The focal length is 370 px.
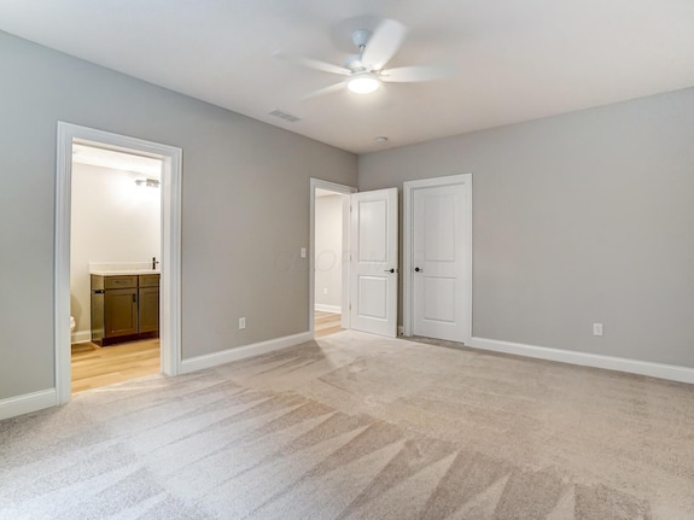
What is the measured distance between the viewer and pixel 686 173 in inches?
131

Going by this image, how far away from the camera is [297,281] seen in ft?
15.4

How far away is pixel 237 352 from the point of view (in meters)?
3.95

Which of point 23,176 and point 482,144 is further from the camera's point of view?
point 482,144

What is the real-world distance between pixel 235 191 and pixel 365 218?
2.01m

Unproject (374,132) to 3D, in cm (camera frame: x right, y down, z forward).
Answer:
(34, -157, 457)

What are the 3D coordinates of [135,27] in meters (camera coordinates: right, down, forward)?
(-1.39, -1.53, 2.45)

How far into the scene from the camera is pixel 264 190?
4263mm

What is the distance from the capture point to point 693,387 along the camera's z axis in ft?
10.4

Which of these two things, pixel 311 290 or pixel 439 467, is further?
pixel 311 290

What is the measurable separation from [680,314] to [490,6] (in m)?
3.16

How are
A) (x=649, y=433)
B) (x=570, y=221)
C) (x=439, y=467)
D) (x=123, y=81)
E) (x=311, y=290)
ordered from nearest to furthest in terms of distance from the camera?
1. (x=439, y=467)
2. (x=649, y=433)
3. (x=123, y=81)
4. (x=570, y=221)
5. (x=311, y=290)

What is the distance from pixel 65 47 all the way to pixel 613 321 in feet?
17.2

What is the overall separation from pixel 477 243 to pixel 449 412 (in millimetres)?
2435

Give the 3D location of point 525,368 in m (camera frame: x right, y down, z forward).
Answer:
(1.78, 1.08, 3.71)

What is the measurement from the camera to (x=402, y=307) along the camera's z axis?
526 centimetres

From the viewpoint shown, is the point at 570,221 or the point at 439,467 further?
the point at 570,221

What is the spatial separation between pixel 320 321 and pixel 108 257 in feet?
10.9

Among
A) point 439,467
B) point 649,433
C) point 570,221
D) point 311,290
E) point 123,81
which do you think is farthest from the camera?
point 311,290

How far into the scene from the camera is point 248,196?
4080mm

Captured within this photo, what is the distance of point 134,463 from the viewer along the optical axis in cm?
203

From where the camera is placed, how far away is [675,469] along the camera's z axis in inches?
78.2

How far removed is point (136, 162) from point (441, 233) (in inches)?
164
